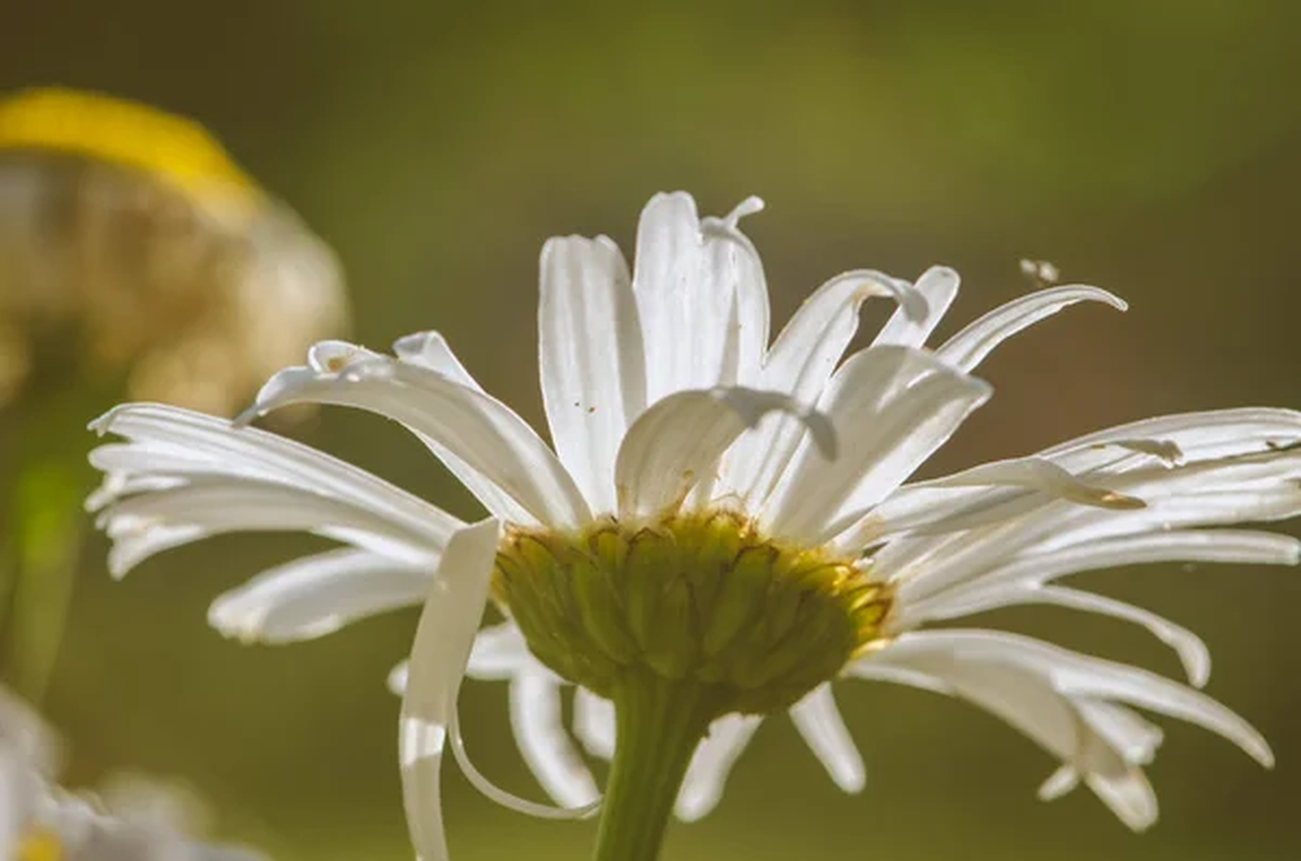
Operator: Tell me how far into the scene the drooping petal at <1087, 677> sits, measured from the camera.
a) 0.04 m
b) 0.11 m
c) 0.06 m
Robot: b
